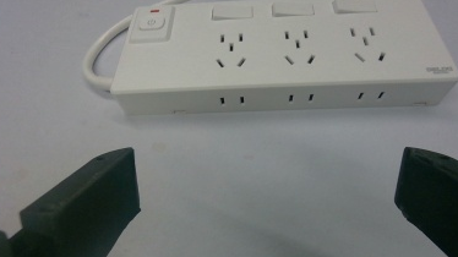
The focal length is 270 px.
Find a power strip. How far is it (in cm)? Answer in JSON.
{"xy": [288, 50], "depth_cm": 17.3}
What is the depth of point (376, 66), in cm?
16.2
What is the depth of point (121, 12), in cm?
24.5
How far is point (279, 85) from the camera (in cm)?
16.1
